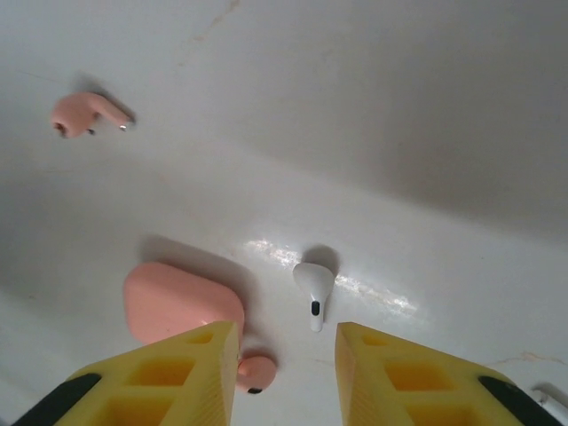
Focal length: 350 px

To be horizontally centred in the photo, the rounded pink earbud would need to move right.
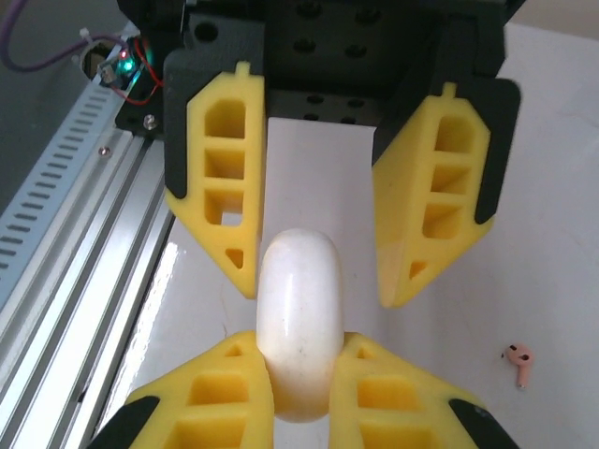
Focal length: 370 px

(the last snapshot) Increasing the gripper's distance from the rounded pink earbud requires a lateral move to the left.
